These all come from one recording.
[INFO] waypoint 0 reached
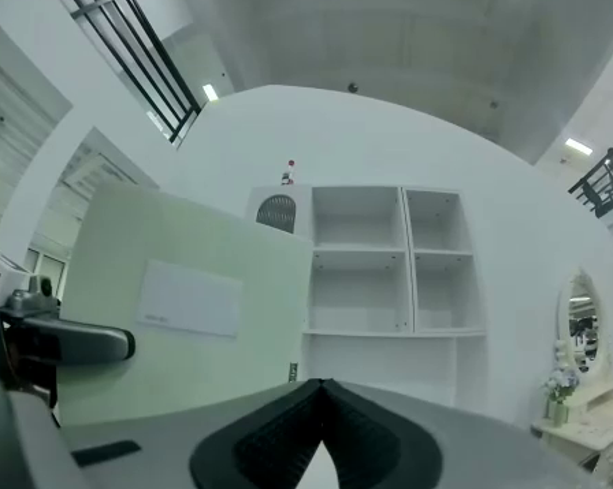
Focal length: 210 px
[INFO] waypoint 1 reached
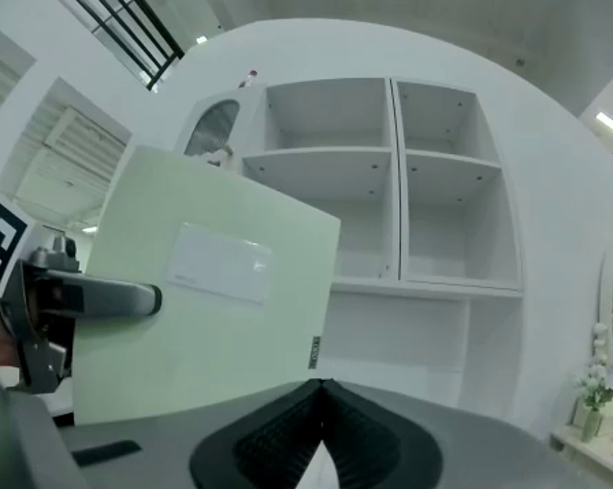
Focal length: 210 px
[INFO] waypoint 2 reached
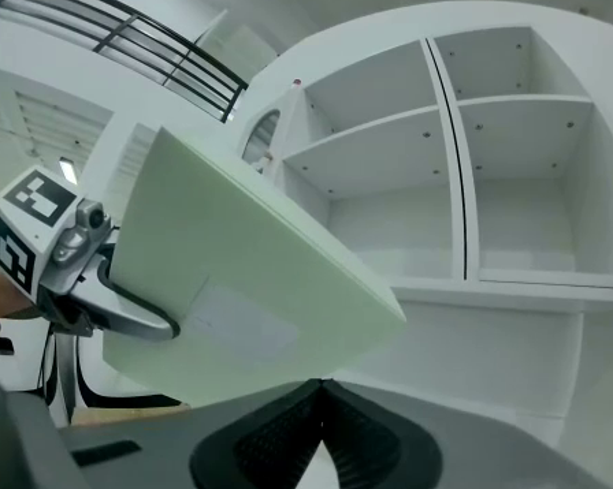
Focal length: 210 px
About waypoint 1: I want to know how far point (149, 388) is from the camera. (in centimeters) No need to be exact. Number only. 11
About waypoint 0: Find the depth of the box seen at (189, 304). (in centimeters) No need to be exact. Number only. 16
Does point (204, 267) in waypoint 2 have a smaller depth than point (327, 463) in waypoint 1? yes
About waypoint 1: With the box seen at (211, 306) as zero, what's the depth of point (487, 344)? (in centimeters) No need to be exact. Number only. 23
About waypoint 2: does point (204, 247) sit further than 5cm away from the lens yes
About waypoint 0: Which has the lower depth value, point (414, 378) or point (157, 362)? point (157, 362)
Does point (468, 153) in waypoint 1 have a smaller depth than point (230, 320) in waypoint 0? no
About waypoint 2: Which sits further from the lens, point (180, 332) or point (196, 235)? point (180, 332)
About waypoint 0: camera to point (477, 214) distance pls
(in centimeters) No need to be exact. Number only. 101
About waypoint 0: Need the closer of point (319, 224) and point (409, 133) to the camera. point (319, 224)
